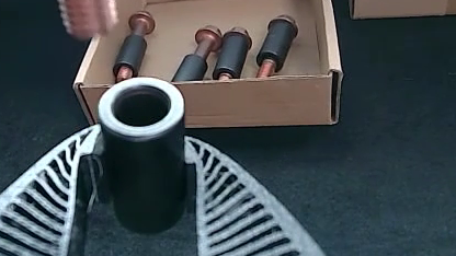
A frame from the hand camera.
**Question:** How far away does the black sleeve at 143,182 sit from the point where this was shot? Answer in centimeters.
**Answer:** 12.0

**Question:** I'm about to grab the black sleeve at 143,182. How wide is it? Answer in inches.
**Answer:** 0.8

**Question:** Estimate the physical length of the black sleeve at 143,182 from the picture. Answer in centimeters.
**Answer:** 4.1

